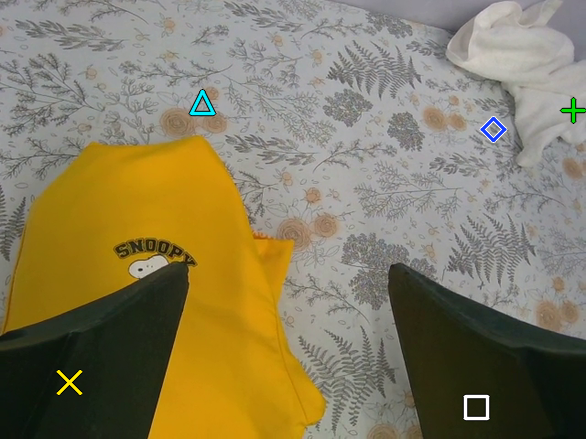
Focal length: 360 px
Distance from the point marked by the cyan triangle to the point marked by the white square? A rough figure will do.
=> 416 mm or so.
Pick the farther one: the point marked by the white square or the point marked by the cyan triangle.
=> The point marked by the cyan triangle is the farther one.
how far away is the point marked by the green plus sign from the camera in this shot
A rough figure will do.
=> Around 568 mm.
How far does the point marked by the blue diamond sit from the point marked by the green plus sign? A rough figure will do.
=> About 148 mm, straight-line.
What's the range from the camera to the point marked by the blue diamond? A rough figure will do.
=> 549 mm.
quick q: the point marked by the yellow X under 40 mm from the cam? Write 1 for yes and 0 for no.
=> 0
